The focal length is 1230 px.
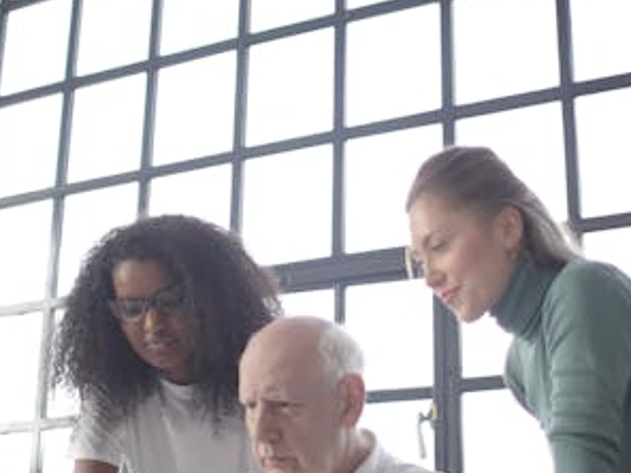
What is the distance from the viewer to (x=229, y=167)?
151 inches

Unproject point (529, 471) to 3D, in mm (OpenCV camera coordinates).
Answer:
(533, 586, 3054)

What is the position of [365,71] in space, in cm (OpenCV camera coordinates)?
(15, -50, 369)

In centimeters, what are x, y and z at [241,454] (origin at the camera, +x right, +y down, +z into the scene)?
(-15, 44, 248)

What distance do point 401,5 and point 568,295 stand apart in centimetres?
211

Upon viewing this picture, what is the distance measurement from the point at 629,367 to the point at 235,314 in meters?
1.10

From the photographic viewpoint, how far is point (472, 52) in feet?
11.5

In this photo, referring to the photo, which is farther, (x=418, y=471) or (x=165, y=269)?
(x=165, y=269)

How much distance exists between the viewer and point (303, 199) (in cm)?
366

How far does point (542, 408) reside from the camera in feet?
6.00

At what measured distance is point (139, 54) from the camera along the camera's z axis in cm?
421

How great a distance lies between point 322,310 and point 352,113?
1.95 ft

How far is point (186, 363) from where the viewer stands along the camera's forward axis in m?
2.56

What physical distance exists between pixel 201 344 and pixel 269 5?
1722mm

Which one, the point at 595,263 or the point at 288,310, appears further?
the point at 288,310

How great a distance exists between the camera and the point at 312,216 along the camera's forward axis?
3617 millimetres

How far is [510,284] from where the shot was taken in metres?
1.83

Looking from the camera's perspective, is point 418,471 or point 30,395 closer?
point 418,471

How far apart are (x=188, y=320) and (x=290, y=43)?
1549 mm

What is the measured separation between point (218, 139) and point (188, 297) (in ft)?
4.58

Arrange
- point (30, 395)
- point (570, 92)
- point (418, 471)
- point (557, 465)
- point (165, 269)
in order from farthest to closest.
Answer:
point (30, 395)
point (570, 92)
point (165, 269)
point (418, 471)
point (557, 465)

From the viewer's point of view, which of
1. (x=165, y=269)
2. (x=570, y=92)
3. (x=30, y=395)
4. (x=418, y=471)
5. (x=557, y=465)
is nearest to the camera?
(x=557, y=465)

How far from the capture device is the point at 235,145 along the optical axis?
3.81 metres
